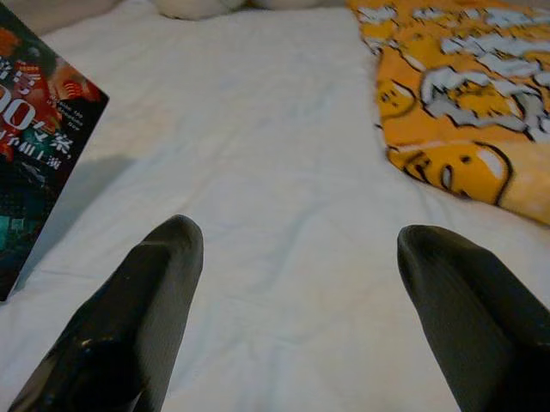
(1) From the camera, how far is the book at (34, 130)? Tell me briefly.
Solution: The z-distance from the camera to the book at (34, 130) is 28 centimeters.
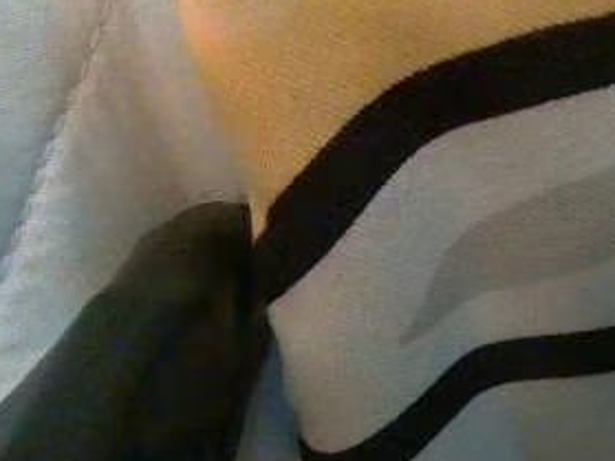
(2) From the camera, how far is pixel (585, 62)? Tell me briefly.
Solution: The z-distance from the camera to pixel (585, 62) is 8 centimeters.
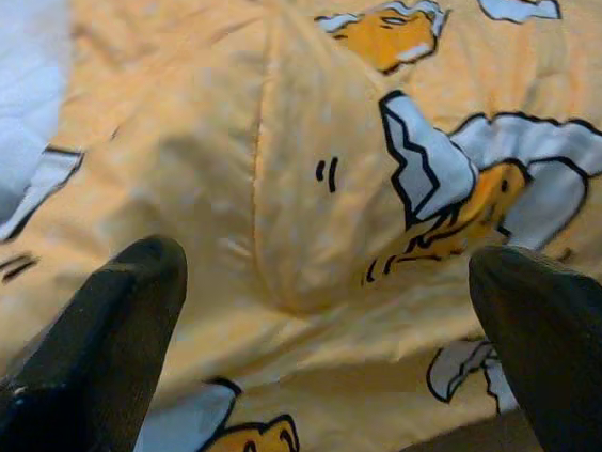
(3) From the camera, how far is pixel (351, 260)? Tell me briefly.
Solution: The z-distance from the camera to pixel (351, 260) is 35 centimeters.
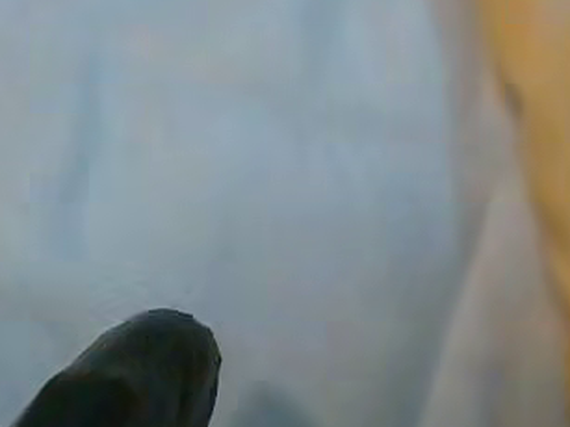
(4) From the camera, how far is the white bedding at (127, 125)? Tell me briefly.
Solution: The z-distance from the camera to the white bedding at (127, 125) is 14 centimeters.
